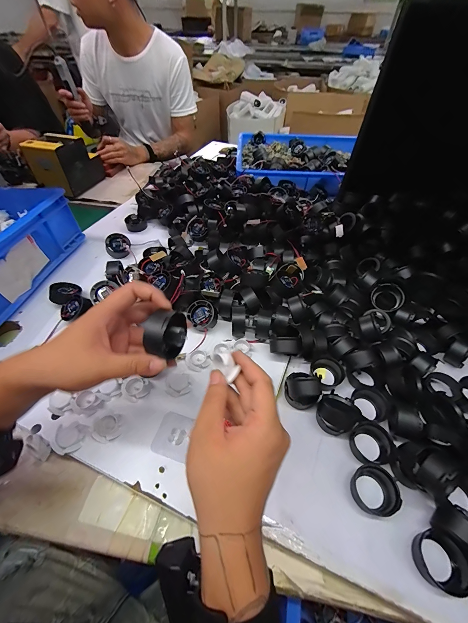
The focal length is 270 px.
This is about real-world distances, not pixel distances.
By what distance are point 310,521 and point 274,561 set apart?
0.06m

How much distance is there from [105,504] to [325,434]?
12.29 inches

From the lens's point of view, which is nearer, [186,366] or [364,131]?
[186,366]

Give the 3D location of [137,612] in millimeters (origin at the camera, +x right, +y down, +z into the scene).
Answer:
(-143, 445, 394)

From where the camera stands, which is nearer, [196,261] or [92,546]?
[92,546]

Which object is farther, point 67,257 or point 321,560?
point 67,257

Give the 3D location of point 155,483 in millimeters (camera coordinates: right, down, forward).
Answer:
(-99, 218, 337)

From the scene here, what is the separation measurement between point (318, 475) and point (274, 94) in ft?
9.09

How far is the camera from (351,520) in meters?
0.33

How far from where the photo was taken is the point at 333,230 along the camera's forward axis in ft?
1.99

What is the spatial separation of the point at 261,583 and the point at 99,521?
0.24 meters

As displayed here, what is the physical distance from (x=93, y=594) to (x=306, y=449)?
0.38 m

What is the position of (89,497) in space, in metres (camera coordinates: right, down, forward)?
(-0.189, 0.244, 0.349)

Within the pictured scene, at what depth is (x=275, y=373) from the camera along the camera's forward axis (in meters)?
0.44

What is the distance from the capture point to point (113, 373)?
0.849ft

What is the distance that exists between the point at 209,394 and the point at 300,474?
0.21 metres

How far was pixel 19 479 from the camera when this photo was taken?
361mm

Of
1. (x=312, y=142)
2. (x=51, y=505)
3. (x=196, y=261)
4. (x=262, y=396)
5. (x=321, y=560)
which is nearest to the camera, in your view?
(x=262, y=396)

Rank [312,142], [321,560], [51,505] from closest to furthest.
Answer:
[321,560]
[51,505]
[312,142]

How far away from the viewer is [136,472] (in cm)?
34.6

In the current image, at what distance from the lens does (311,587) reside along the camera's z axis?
0.30 meters

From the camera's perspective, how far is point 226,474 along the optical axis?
0.21 m

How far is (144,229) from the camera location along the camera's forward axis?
70.2cm
